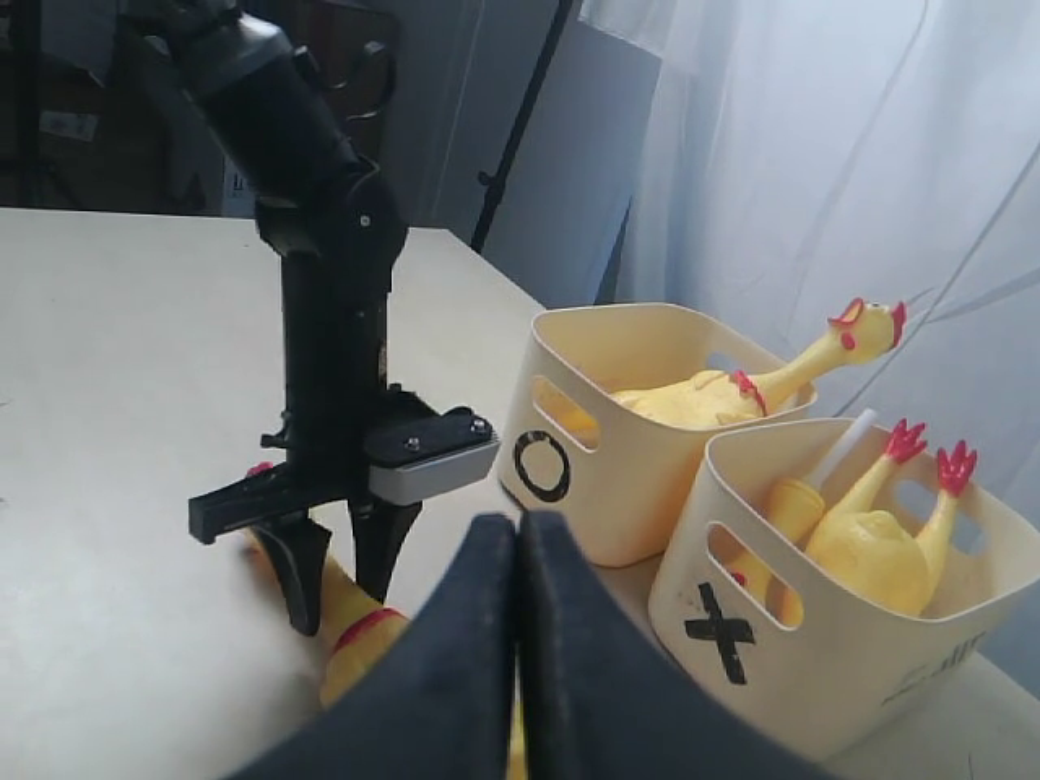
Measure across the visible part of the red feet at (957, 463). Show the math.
Real size ~ 4.2 cm
Opposite edges: (957, 444), (957, 496)
Apparent size = 496 - 444 = 52 px
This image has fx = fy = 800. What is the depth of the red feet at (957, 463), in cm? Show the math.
Distance = focal length * real size / apparent size = 800 * 4.2 / 52 = 64.6 cm
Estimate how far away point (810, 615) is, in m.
0.461
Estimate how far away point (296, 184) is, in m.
0.350
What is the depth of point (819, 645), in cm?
46.3
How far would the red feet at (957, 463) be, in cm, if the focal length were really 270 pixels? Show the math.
Distance = focal length * real size / apparent size = 270 * 4.2 / 52 = 21.8 cm
